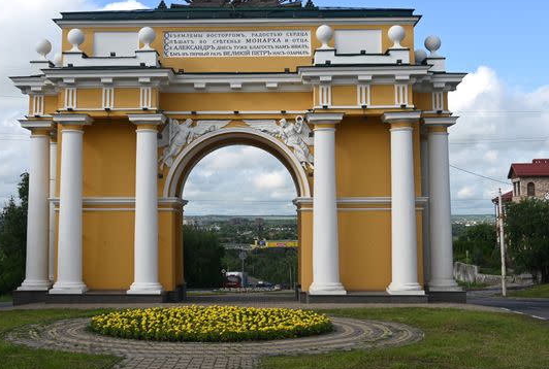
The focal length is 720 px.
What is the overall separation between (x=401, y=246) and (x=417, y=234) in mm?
860

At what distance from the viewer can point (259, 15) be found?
22999 mm

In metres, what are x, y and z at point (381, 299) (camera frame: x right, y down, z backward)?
(3.18, 3.42, -21.74)

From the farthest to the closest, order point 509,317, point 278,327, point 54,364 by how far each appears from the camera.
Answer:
point 509,317, point 278,327, point 54,364

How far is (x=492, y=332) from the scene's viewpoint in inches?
579

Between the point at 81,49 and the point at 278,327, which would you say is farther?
the point at 81,49

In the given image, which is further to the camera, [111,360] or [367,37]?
[367,37]

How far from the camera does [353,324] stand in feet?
52.0

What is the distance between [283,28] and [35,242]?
414 inches

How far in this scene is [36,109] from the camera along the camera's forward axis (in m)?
23.7

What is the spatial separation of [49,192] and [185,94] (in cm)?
559

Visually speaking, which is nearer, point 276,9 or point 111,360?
point 111,360

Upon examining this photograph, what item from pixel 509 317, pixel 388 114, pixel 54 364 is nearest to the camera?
pixel 54 364

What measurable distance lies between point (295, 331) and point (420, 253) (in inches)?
393

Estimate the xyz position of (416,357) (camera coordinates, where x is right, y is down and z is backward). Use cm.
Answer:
(218, 265, -1128)

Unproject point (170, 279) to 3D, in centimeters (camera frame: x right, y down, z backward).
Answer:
(-324, 298, -2256)

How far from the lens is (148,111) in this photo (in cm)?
2182

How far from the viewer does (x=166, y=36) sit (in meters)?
23.0

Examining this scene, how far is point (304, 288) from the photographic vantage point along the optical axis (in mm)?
22705

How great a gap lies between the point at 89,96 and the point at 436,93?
36.2 feet

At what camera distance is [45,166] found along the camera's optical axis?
23597mm

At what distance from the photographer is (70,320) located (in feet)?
54.7

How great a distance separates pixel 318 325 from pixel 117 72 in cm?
1137
